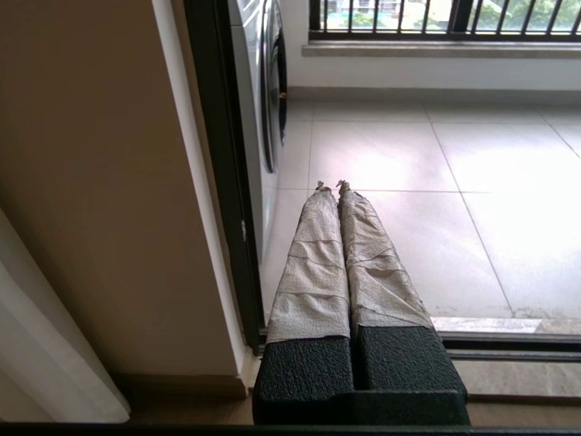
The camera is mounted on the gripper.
Can you measure pixel (547, 115) to pixel (418, 47) (m)?
0.73 m
In this picture, how far from the camera is pixel (477, 96) (m)?
2.14 m
how far away is pixel (150, 184) from pixel (410, 101)
Measure in m.
1.85 m
Estimate how far pixel (219, 92) lies from pixel (477, 96) in the physical scene. Measure in m.
2.03 m
